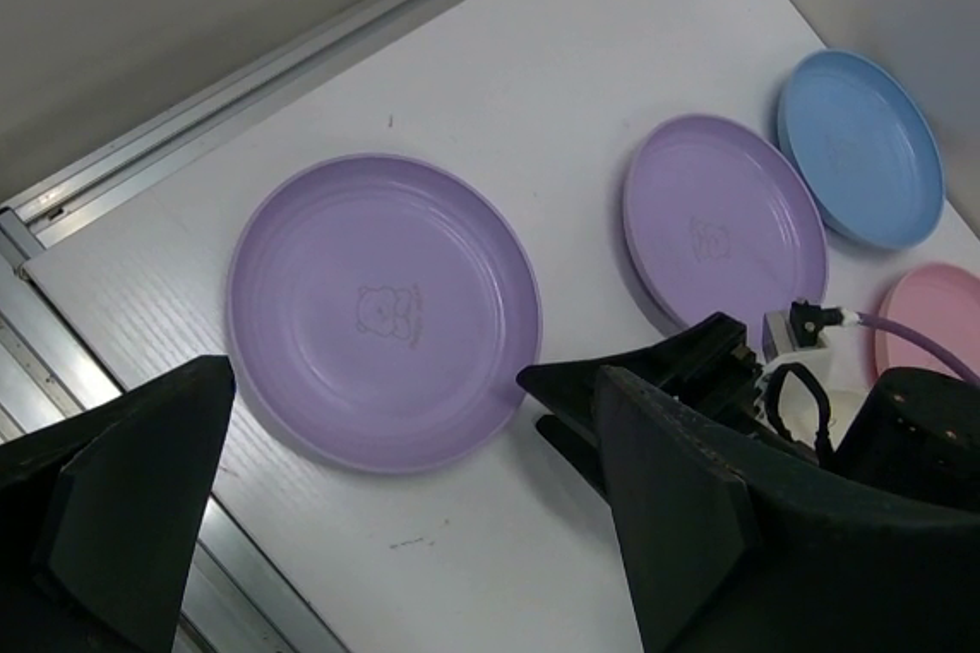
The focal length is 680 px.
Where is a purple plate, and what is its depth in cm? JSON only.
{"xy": [384, 312], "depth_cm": 42.9}
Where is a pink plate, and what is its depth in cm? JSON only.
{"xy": [936, 297], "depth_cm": 61.7}
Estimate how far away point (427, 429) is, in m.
0.417
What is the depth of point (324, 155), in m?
0.444
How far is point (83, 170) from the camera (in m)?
0.403
